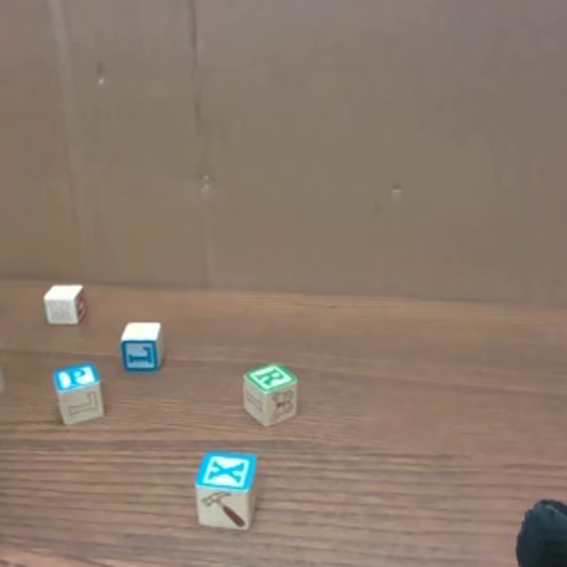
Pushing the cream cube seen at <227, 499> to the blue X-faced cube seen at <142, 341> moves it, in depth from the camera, farther
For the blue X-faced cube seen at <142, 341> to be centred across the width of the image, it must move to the right.
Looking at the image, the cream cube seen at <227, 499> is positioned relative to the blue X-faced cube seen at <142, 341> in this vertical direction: down.
